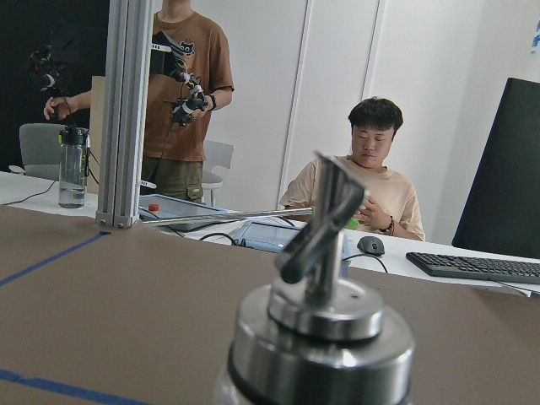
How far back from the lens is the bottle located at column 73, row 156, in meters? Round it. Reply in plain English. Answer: Seen from the camera, the bottle located at column 73, row 156 lies at a depth of 1.12 m.
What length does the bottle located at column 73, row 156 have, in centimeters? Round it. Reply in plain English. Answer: In the real world, the longest dimension of the bottle located at column 73, row 156 is about 24 cm.
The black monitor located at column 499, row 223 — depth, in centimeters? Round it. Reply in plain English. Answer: From where the picture was taken, the black monitor located at column 499, row 223 is about 73 cm away.
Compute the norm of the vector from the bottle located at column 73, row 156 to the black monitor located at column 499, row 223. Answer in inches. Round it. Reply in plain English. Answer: The estimated distance from the black monitor located at column 499, row 223 to the bottle located at column 73, row 156 is 43 in.
